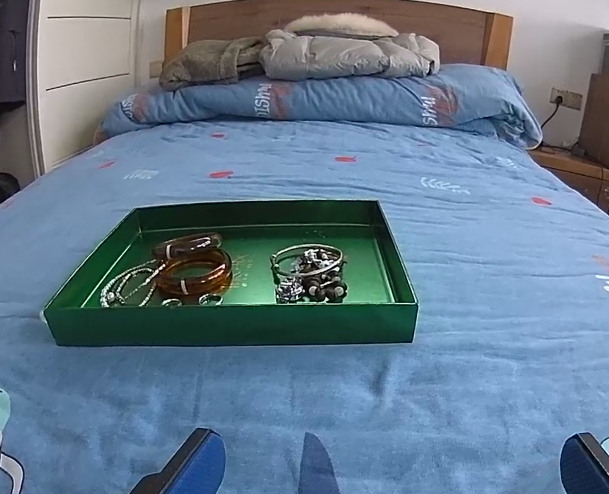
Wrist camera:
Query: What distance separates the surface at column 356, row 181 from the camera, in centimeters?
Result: Approximately 65.3 cm.
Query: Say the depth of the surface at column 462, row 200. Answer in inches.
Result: Estimated at 23.7 in.
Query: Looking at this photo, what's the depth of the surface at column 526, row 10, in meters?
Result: 1.436 m from the camera.
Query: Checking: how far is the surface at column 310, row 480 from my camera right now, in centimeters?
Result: The camera is 18.6 cm from the surface at column 310, row 480.
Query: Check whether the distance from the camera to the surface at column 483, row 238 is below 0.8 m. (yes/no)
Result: Yes.
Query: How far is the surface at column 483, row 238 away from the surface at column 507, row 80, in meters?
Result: Approximately 1.237 m.
